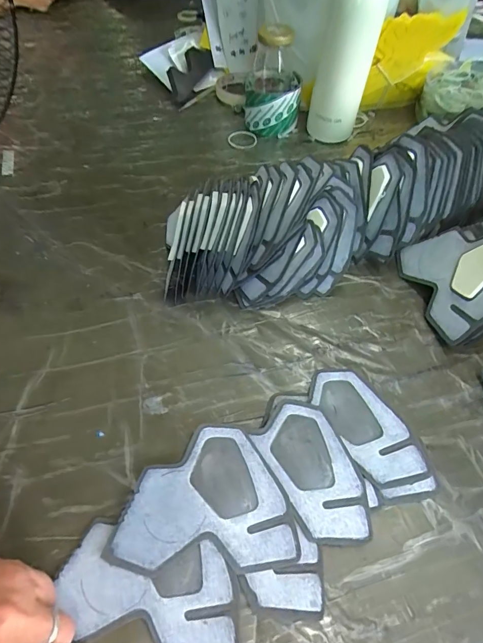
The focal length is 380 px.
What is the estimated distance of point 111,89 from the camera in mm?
622

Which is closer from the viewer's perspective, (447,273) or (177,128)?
(447,273)

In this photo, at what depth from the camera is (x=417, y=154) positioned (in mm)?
387

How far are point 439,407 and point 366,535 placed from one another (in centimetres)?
12.8

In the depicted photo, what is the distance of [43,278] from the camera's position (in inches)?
15.66

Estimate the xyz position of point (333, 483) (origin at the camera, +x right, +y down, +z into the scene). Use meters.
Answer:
(0.069, 0.121, 0.285)

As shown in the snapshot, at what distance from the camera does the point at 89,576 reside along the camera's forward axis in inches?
10.03

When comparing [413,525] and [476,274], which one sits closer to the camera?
[413,525]

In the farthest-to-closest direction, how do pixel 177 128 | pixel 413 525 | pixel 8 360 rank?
pixel 177 128 → pixel 8 360 → pixel 413 525

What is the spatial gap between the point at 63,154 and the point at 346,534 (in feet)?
1.83

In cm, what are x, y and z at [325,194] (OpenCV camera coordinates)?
(8.7, -13.3, 39.4)

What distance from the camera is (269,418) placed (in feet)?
1.03

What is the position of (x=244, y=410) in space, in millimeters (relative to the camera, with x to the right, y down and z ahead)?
(3, 76, 328)

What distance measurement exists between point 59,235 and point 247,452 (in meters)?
0.32

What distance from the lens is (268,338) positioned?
0.37 metres

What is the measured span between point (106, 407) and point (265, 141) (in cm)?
45.8

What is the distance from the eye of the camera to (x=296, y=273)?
0.39m

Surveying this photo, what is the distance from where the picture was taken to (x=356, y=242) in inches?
16.16

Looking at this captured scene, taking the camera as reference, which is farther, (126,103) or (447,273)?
(126,103)

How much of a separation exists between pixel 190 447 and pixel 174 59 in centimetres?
70.2

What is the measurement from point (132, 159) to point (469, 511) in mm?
542

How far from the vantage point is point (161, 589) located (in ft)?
0.82

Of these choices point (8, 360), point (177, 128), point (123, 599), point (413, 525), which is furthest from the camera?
point (177, 128)
